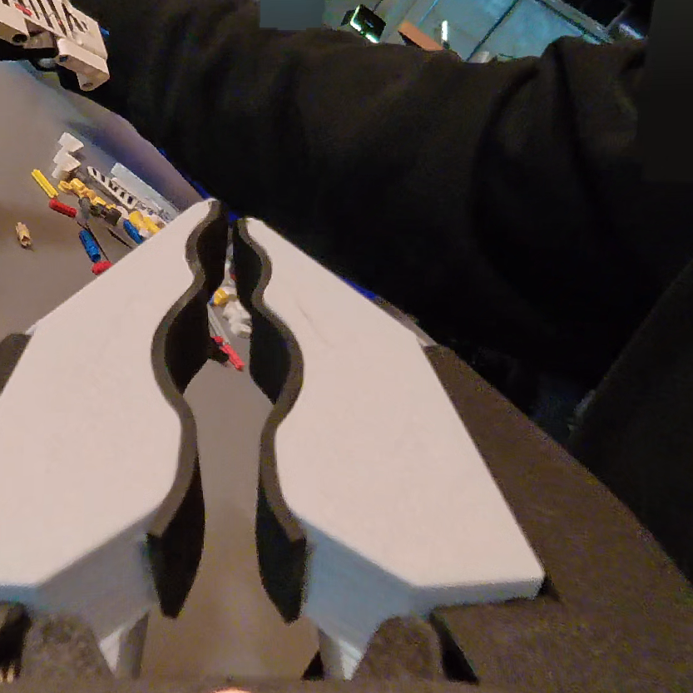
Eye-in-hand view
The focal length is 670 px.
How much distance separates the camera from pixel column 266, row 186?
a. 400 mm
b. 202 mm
a. 400 mm
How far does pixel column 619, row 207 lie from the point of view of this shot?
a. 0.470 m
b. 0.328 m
b. 0.328 m
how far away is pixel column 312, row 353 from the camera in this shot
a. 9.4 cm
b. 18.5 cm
a. 9.4 cm
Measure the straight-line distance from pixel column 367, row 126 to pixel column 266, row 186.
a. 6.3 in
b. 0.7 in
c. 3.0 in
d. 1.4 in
c. 3.0 in
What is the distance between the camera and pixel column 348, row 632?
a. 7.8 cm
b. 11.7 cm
a. 7.8 cm
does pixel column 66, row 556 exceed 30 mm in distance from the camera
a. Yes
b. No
a. Yes
